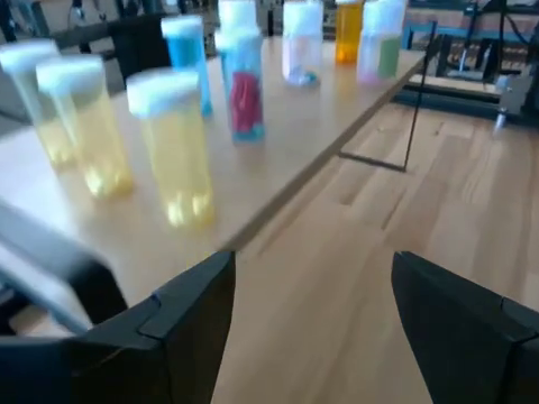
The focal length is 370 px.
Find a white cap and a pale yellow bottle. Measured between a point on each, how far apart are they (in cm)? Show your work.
White cap: pixel (24, 54), depth ~ 17.5 cm
Pale yellow bottle: pixel (72, 74), depth ~ 14.8 cm
Offset in the image plane ~ 4.5 cm
Depth offset = 17.5 - 14.8 = 2.7 cm
Straight-line distance = sqrt(offset in the image plane**2 + depth offset**2) = sqrt(4.5**2 + 2.7**2) = 5.2 cm
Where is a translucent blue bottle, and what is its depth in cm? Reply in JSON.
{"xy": [181, 28], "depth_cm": 23.0}
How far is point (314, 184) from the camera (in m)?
0.455
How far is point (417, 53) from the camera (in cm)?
39.4
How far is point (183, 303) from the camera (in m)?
0.070
